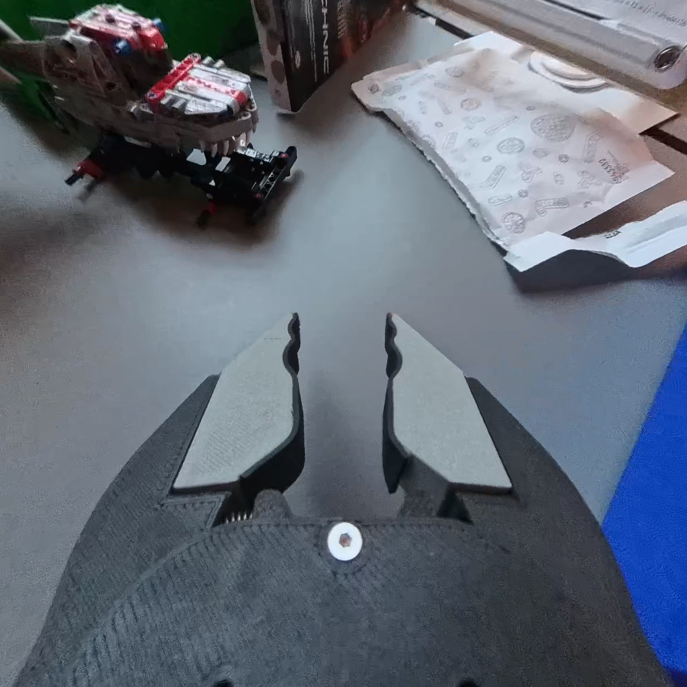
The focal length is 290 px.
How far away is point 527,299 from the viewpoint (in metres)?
0.20

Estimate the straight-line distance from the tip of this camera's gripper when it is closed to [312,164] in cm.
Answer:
18.0

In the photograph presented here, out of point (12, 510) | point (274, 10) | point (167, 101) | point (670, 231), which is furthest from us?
point (274, 10)

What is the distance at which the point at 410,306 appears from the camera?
19.4 cm

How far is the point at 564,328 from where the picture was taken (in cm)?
18.8

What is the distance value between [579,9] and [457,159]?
0.12 m

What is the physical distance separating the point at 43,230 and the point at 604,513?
0.40m

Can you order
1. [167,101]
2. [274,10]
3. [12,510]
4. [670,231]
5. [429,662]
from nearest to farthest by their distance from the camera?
[429,662] < [12,510] < [167,101] < [670,231] < [274,10]

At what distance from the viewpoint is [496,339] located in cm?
18.4

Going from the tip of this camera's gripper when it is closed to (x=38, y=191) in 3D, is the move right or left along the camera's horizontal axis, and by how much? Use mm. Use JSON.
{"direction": "left", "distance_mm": 250}

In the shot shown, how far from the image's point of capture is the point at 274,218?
0.744 feet

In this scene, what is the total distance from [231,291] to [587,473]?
0.768 feet

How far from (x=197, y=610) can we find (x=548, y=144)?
33.4 centimetres

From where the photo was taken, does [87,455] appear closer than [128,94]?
Yes

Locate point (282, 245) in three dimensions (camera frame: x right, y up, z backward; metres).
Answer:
(-0.045, 0.073, -0.215)

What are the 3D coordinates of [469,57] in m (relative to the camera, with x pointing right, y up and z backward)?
(0.129, 0.294, -0.295)

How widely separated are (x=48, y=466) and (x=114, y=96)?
218 mm

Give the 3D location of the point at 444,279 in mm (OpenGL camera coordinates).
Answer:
(72, 45, -203)

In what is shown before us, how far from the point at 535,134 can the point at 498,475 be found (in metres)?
0.29

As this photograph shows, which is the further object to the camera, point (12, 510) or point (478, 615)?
point (12, 510)

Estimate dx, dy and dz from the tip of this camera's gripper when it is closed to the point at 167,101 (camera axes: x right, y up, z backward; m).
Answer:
(-0.101, 0.125, -0.014)

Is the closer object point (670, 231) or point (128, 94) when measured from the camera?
point (128, 94)

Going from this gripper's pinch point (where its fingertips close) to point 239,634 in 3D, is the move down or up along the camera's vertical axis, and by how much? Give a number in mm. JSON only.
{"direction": "down", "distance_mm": 54}

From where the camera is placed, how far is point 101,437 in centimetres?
15.6

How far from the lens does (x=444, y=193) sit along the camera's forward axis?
0.792 ft

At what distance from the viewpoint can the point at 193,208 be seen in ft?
0.76

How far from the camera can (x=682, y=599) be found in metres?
0.09
